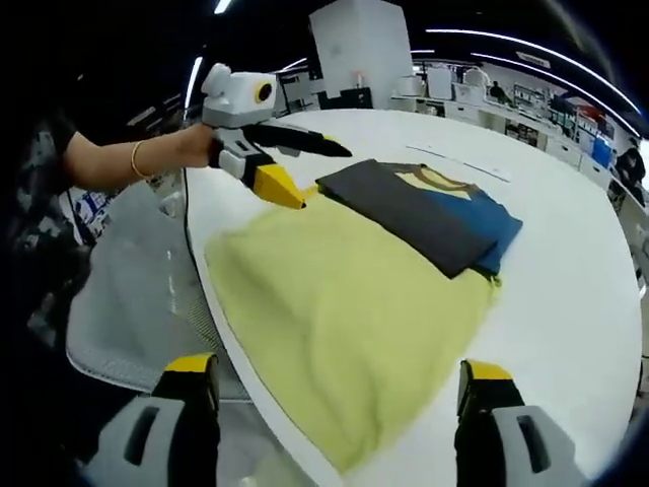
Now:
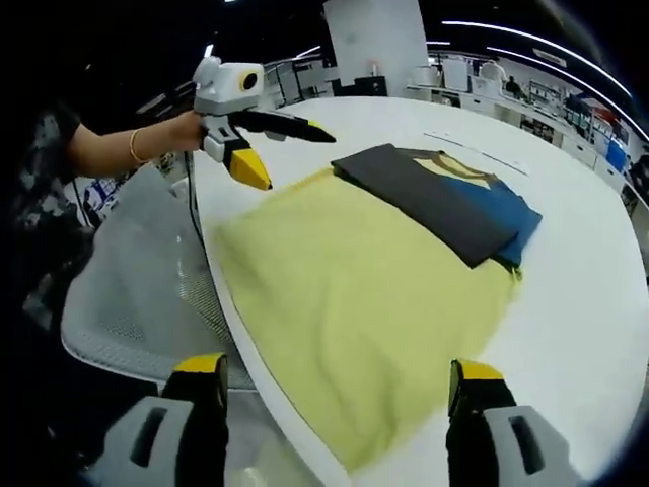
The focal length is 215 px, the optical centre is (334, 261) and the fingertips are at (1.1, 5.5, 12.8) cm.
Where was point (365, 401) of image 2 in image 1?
[352, 405]
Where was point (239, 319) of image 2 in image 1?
[230, 330]
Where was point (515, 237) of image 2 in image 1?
[495, 246]
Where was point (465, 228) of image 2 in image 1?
[445, 240]
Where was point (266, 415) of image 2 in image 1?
[262, 426]
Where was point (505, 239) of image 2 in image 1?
[484, 248]
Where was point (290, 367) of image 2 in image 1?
[281, 376]
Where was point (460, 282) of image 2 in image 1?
[439, 292]
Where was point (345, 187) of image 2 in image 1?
[328, 203]
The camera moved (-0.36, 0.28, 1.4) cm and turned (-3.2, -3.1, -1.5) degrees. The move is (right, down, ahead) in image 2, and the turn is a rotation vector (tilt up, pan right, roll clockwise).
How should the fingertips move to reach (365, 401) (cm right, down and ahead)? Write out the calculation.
In image 1: (352, 405)
Lens distortion: too large to triangulate
Depth by eye ≈ 13.2 cm
Right of the camera ≈ 2.2 cm
Down from the camera ≈ 10.2 cm
Offset = (right, down, depth) - fingertips = (2.2, 10.2, 13.2) - (1.1, 5.5, 12.8) = (1.1, 4.7, 0.4) cm
If I closed now, would that point be between the fingertips? no
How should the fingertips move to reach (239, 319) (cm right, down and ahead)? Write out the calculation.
In image 1: (230, 330)
Lens distortion: too large to triangulate
Depth by eye ≈ 20.5 cm
Right of the camera ≈ -10.0 cm
Down from the camera ≈ 6.0 cm
Offset = (right, down, depth) - fingertips = (-10.0, 6.0, 20.5) - (1.1, 5.5, 12.8) = (-11.1, 0.5, 7.7) cm
If I closed now, would that point be between the fingertips? no
